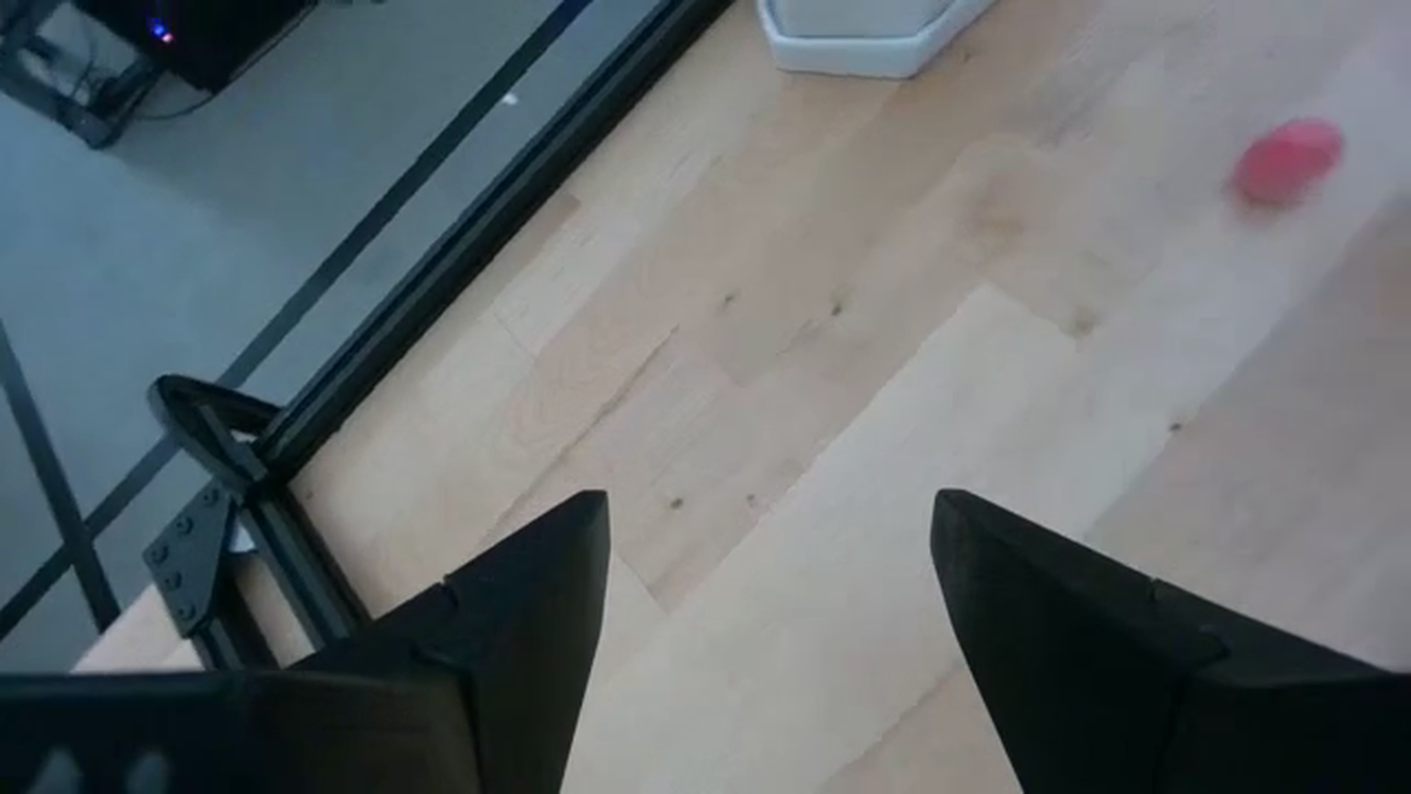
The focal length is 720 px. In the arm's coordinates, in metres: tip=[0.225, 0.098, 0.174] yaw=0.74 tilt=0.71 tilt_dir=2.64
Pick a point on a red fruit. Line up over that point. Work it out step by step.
Red fruit: at (1290, 157)
Where the gripper would land: (868, 594)
Offset right in the image ≈ 0.167 m
Offset up in the image ≈ 0.151 m
Image right, in the arm's axes = (cos(yaw), sin(yaw)) = (cos(0.74), sin(0.74)) = (0.738, 0.674)
Image up, in the arm's axes = (-sin(yaw), cos(yaw)) = (-0.674, 0.738)
Move = offset right · image right + offset up · image up = 0.167 · (0.738, 0.674) + 0.151 · (-0.674, 0.738) = (0.021, 0.224) m
Target = tip + move = (0.225, 0.098) + (0.021, 0.224) = (0.246, 0.322) m
Length of the move = √(0.021² + 0.224²) = 0.225 m
Already lined up (within 0.02 m)? 0.225 ≥ 0.02, so no
